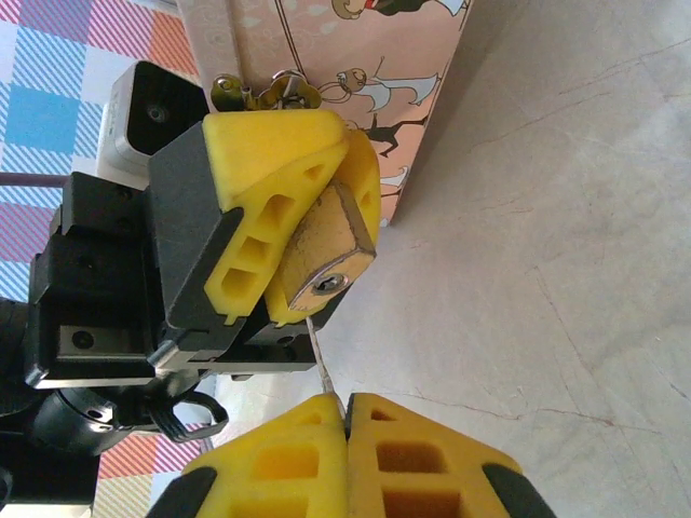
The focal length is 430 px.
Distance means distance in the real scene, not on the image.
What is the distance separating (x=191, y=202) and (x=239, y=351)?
0.056 metres

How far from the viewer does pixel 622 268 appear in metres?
0.134

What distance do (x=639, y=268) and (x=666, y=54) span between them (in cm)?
6.6

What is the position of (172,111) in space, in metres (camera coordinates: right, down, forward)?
(-0.070, -0.062, 0.175)

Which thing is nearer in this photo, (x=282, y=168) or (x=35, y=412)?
(x=282, y=168)

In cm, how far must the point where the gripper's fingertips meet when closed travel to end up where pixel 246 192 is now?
5.7

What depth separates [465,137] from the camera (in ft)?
0.685

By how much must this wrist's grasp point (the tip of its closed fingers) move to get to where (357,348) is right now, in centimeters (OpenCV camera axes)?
(1.0, 2.3, 19.1)

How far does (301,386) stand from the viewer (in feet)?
1.195

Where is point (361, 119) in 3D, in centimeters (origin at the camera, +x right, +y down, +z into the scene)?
(0.8, -5.2, 15.7)

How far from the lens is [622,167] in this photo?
0.138 meters

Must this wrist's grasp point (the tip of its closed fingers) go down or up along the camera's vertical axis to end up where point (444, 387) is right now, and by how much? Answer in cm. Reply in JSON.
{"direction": "down", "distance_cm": 2.6}

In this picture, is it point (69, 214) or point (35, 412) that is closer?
point (69, 214)

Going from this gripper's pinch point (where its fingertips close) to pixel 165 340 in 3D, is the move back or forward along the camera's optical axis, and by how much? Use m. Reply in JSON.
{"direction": "forward", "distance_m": 0.026}

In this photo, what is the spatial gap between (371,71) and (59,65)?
28.01 inches

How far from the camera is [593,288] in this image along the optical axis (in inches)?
5.60

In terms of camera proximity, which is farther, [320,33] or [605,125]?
[605,125]

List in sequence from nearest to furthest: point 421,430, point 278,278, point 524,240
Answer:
point 421,430 < point 278,278 < point 524,240

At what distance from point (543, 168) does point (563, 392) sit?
8.4cm

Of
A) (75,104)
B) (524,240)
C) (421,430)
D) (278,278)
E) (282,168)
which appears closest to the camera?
(421,430)

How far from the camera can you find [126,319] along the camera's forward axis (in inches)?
5.16

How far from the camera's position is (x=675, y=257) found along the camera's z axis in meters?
0.121

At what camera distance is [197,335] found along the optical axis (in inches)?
4.69

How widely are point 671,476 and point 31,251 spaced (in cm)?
77.2

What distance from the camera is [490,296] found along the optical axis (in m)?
0.183

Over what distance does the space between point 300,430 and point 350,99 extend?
0.114 m

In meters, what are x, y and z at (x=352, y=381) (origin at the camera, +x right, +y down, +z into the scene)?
(0.008, 0.081, 0.285)
